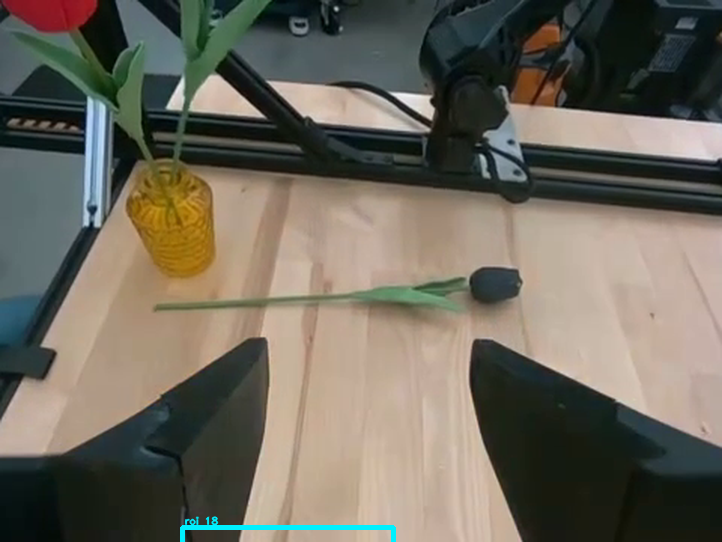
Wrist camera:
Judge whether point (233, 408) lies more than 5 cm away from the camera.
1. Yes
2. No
1
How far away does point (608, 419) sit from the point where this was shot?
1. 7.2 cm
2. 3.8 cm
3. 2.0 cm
1
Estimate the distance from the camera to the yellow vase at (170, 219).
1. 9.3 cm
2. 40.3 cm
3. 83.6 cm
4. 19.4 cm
2
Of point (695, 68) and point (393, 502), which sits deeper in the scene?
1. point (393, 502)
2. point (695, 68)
2
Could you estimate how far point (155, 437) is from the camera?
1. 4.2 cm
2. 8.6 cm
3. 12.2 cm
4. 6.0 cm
4
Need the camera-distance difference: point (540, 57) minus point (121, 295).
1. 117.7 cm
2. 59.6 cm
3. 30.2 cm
1
